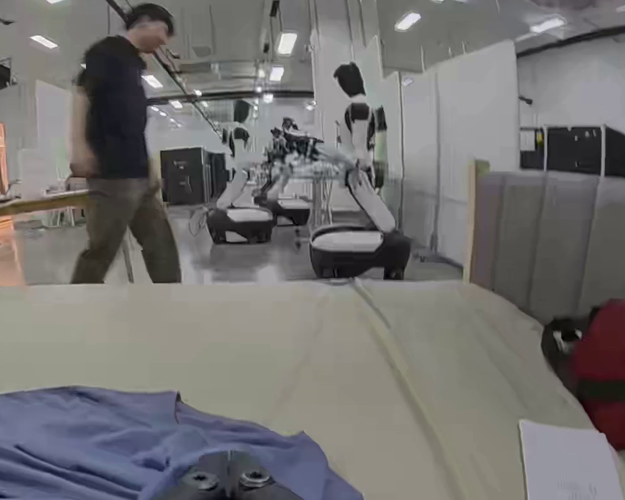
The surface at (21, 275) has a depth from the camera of 2.9 metres.
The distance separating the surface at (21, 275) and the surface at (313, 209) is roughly 3.6 metres.
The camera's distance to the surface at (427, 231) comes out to 3.5 metres.
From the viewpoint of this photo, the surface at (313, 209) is 4.8 metres away.
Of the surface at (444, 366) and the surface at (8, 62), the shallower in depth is the surface at (444, 366).
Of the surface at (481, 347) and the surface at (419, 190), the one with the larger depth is the surface at (419, 190).
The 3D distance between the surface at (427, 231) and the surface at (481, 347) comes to 3.0 metres.
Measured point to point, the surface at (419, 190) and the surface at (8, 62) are 7.9 metres apart.
